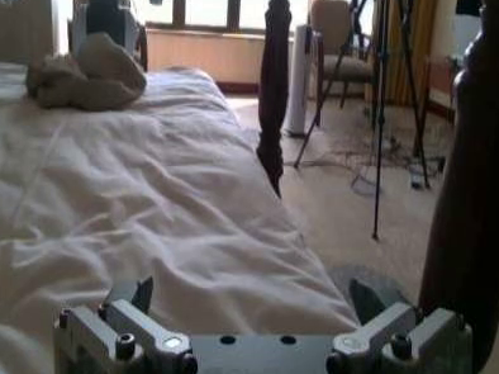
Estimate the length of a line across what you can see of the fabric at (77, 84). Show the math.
Actual size ≈ 29.0 cm
Opposite edges: (39, 104), (132, 58)
Size in pixels = √((132 − 39)² + (104 − 58)²) = 104 px
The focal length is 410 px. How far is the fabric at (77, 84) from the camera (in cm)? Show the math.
Distance from the camera = focal length × actual size / size in pixels = 410 × 29.0 / 104 = 114.3 cm
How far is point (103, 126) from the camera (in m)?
0.939
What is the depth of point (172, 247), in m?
0.536
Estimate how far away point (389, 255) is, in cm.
185.9
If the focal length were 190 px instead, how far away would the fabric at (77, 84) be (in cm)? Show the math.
Distance from the camera = focal length × actual size / size in pixels = 190 × 29.0 / 104 = 53.0 cm
